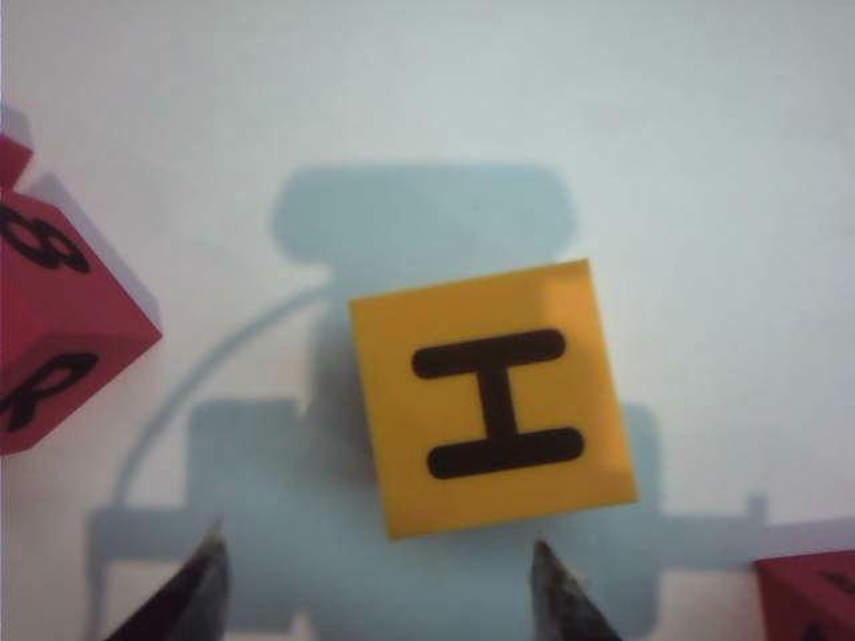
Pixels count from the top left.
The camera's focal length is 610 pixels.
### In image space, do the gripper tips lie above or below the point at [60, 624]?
The gripper tips appear above the point at [60, 624] in the picture.

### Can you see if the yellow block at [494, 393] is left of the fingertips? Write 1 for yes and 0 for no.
0

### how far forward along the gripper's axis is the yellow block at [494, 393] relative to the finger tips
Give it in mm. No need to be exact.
Looks like 34 millimeters.

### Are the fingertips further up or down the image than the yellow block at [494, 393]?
In the image, the fingertips appear further down.

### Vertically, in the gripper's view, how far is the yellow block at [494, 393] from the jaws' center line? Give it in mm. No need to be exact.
Around 6 millimeters up, I think.

